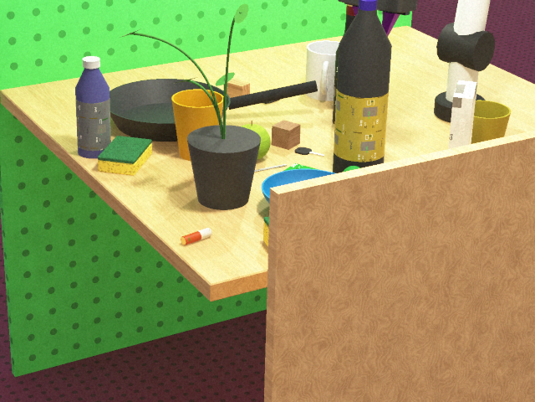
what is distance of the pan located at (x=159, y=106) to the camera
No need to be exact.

2.4 meters

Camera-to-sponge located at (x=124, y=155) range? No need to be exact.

2.2 meters

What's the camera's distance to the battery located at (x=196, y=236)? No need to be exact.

1.9 meters

